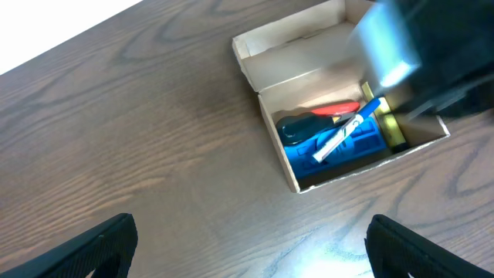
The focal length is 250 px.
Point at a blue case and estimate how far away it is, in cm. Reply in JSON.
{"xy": [364, 143], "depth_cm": 37.1}
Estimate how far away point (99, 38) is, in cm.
49.1
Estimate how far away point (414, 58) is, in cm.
12.4
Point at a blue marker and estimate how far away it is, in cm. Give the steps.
Pixel: (345, 130)
Edges: (315, 160), (378, 99)
Apparent size = √((378 − 315)² + (160 − 99)²) = 88 px
Actual size ≈ 12.7 cm
Depth = focal length × actual size / apparent size = 250 × 12.7 / 88 = 36.1 cm
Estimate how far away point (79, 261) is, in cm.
6.6
